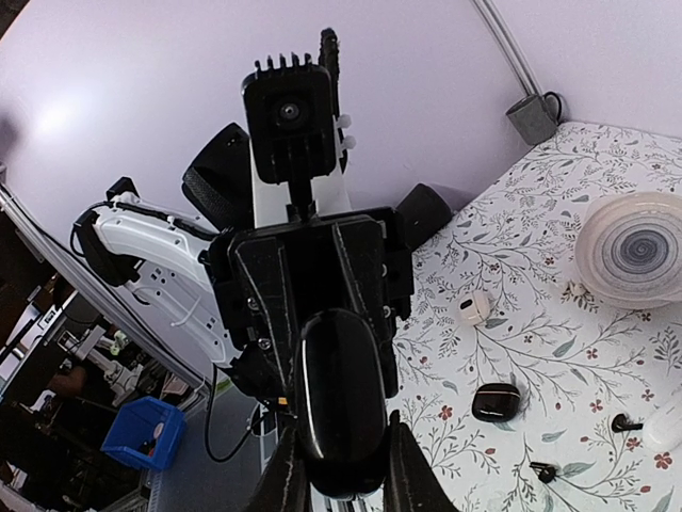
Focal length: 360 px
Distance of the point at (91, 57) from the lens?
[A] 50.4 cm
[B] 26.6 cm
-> A
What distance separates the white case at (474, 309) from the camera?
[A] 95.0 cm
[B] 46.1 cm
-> B
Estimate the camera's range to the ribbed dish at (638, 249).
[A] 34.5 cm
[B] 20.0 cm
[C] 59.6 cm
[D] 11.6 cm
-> A
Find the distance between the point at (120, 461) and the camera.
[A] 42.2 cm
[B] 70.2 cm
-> B
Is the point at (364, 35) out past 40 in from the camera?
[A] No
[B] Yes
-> A
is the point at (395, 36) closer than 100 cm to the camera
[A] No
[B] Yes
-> B
